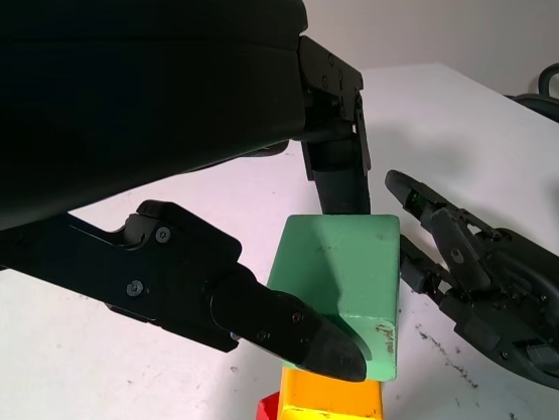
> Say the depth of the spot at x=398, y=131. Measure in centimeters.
Looks like 55.4cm.
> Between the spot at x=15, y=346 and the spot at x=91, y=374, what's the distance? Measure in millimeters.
About 63mm, straight-line.
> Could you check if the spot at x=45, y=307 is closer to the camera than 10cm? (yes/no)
no
